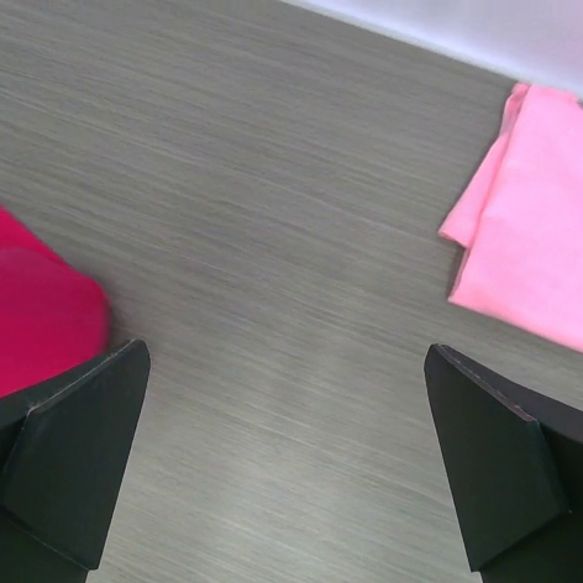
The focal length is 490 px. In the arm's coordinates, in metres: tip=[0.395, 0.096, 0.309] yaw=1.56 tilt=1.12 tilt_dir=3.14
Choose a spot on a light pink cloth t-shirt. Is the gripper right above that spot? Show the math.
Light pink cloth t-shirt: at (568, 216)
Where the gripper would land: (295, 396)
Offset right in the image ≈ 0.244 m
Offset up in the image ≈ 0.156 m
Image right, in the arm's axes = (cos(yaw), sin(yaw)) = (cos(1.56), sin(1.56)) = (0.011, 1.000)
Image up, in the arm's axes = (-sin(yaw), cos(yaw)) = (-1.000, 0.011)
Move = offset right · image right + offset up · image up = 0.244 · (0.011, 1.000) + 0.156 · (-1.000, 0.011) = (-0.153, 0.246) m
New position = tip + move = (0.395, 0.096) + (-0.153, 0.246) = (0.242, 0.342) m
Distance to move = √((-0.153)² + 0.246²) = 0.290 m
Lined up (within 0.02 m)? 0.290 ≥ 0.02, so no
